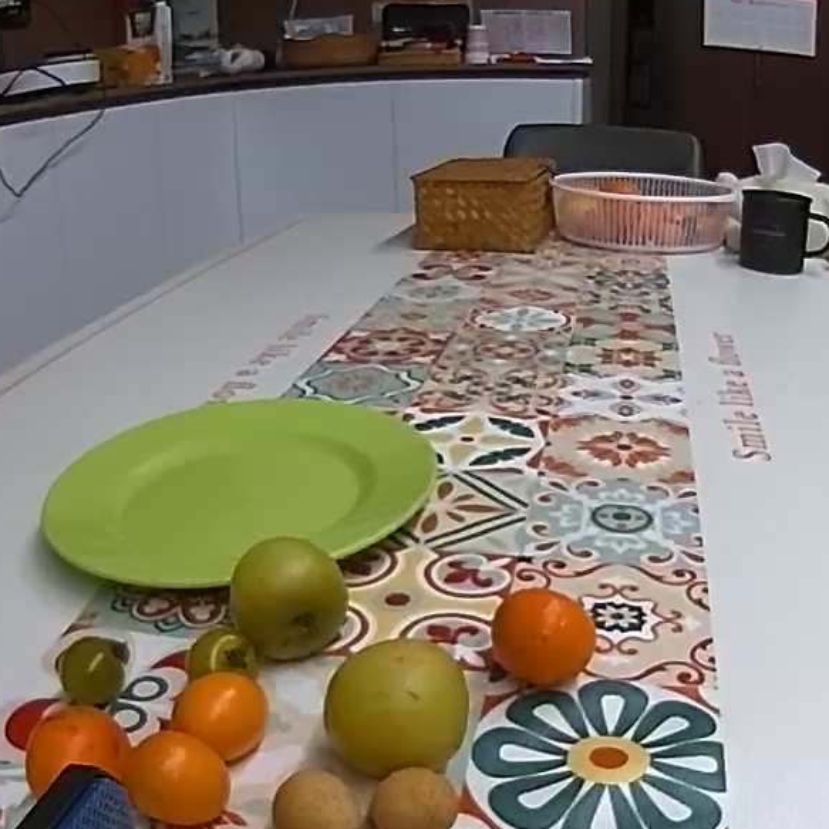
Taking the big yellow-green fruit located at <397, 708> as reference, the green plate located at <161, 509> appears on the left side in the photo.
the on-screen vertical direction for getting the green plate located at <161, 509> to the big yellow-green fruit located at <397, 708> is down
Pushing the big yellow-green fruit located at <397, 708> to the green plate located at <161, 509> moves it, in depth from the camera, farther
